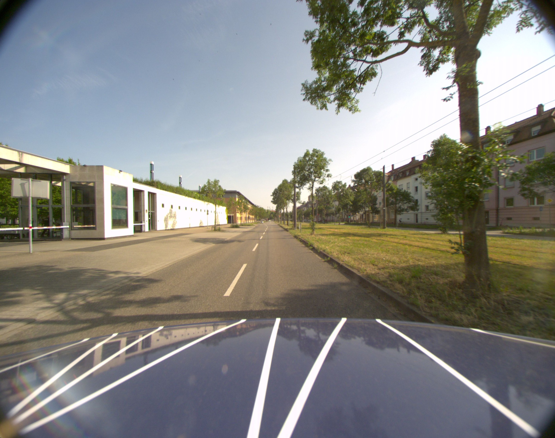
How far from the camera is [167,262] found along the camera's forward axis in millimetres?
8254

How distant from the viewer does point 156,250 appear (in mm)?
11112

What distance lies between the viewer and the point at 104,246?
473 inches

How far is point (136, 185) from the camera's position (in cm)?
2139

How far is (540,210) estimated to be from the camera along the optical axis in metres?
24.2

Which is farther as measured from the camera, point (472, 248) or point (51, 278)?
point (51, 278)

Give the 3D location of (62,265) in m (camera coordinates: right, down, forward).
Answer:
(-8.32, 1.69, 7.49)

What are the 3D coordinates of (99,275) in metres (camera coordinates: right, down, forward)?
(-5.68, 1.74, 6.18)

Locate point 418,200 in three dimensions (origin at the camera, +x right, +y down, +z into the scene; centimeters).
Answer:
(2958, -433, 4113)

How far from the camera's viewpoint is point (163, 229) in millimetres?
26522

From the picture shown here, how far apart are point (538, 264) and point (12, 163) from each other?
2410 centimetres

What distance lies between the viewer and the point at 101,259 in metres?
8.47

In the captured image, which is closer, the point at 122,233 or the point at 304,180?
the point at 304,180

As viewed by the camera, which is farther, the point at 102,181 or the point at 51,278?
the point at 102,181

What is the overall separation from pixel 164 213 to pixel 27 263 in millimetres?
20396

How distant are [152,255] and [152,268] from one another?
296 centimetres

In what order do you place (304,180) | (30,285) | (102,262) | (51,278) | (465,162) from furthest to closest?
(304,180)
(102,262)
(51,278)
(30,285)
(465,162)

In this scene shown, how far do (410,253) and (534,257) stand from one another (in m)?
3.85

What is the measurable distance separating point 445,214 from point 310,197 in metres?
13.0

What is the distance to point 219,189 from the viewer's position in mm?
29402

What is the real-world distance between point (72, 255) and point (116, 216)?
23.7 ft

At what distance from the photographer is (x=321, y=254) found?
8.20m

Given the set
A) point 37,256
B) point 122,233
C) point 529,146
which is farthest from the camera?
point 529,146
